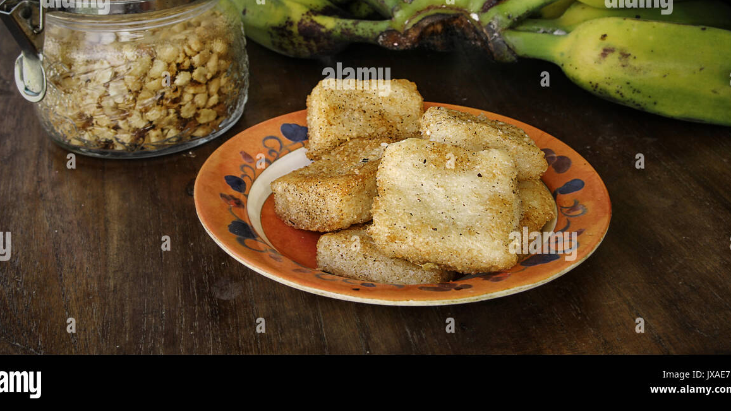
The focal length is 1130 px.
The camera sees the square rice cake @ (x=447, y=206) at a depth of 0.49 meters.
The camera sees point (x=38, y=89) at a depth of 0.56 meters.
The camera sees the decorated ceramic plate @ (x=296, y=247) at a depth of 0.52 meters.
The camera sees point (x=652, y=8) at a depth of 0.62 meters.
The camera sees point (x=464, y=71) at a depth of 0.69 meters.
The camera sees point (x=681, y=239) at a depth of 0.53 meters.
